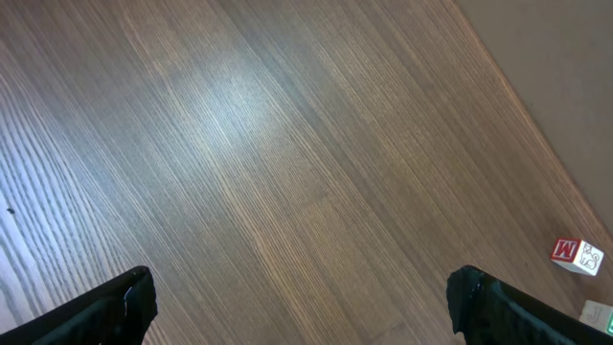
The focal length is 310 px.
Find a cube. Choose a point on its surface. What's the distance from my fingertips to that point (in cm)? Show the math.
Where the fingertips would meet: pixel (303, 283), depth ≈ 9.5 cm
Cube: pixel (576, 254), depth ≈ 34.9 cm
Ahead = object depth - fingertip depth = 34.9 - 9.5 = 25.4 cm
Right of the fingertips ≈ 30.6 cm
Down from the fingertips ≈ 5.8 cm
Straight-line distance = sqrt(ahead^2 + right^2 + down^2) = sqrt(25.4^2 + 30.6^2 + 5.8^2) = 40.2 cm
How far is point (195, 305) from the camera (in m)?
0.322
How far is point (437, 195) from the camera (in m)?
0.371
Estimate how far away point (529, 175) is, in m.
0.390
